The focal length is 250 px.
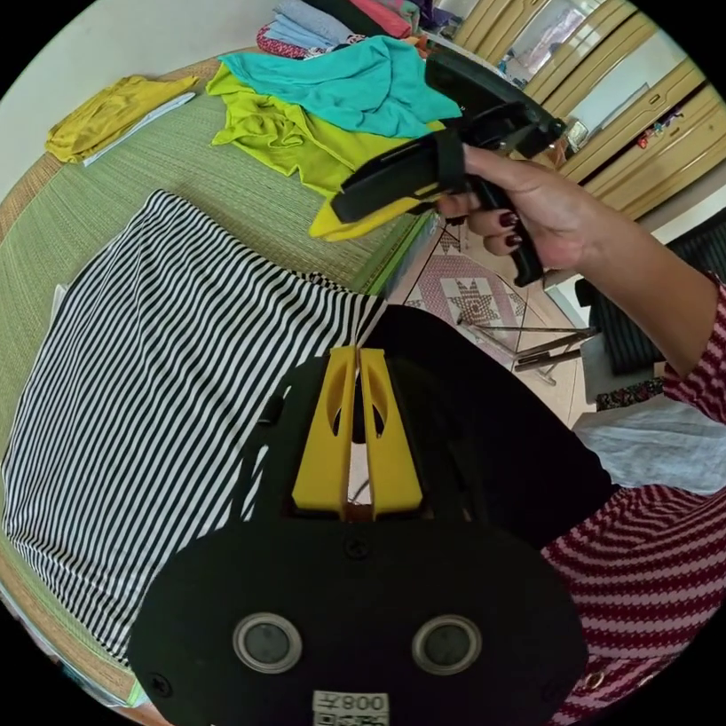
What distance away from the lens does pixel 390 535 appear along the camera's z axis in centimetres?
5.0

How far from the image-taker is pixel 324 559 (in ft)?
0.147

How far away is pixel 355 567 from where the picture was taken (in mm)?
44

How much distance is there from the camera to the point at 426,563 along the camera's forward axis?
1.74 inches

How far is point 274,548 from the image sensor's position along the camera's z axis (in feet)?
0.151

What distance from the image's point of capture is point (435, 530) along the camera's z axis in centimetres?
5.1
